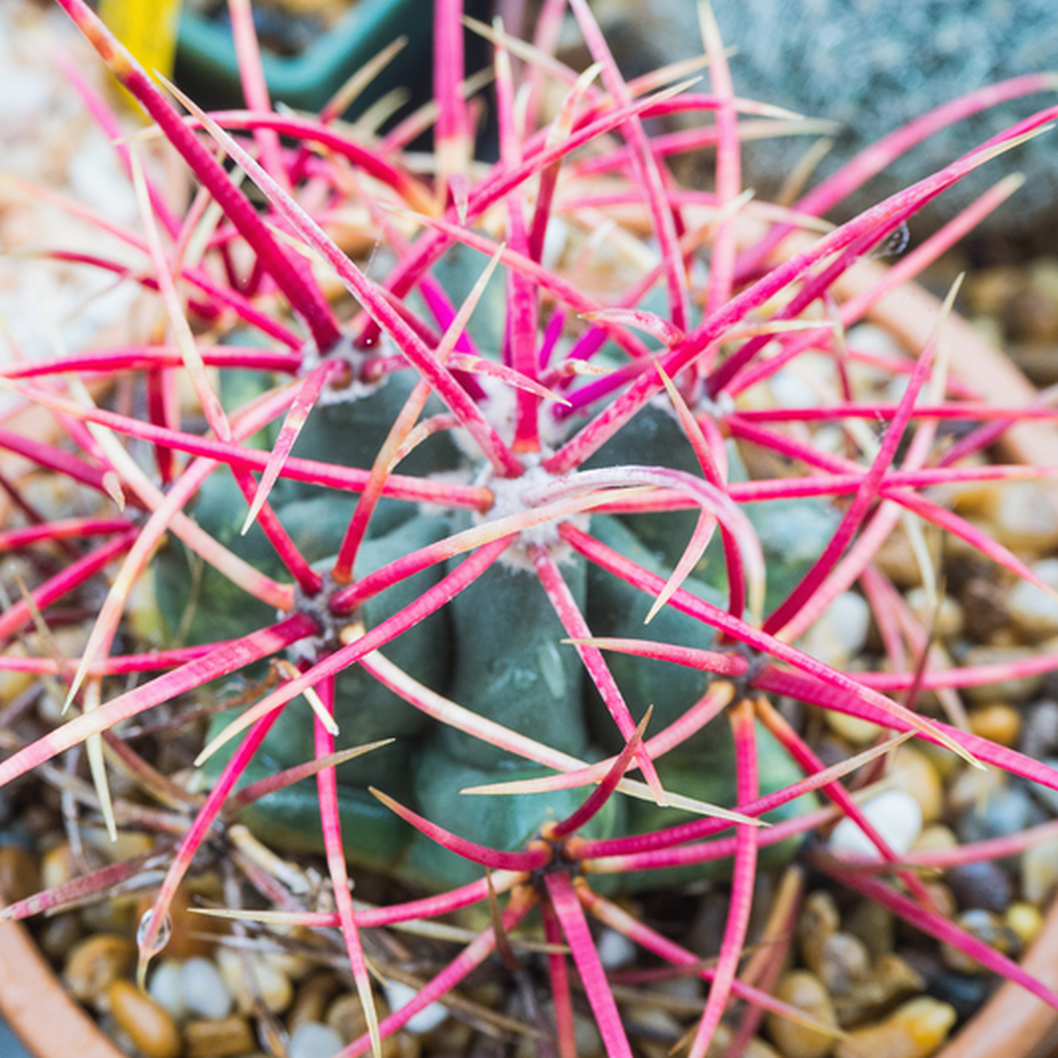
Jaw opening for the white woolly areole near (354, 370) in meters?
0.007 metres
From the camera's point of view, which is nearer: the white woolly areole near (354, 370) or the brown pebble near (878, 991)?
the white woolly areole
the white pebble near (886, 822), width
[meters]
0.007 metres
Can I get the width of the green cactus body in meters?
0.063 metres
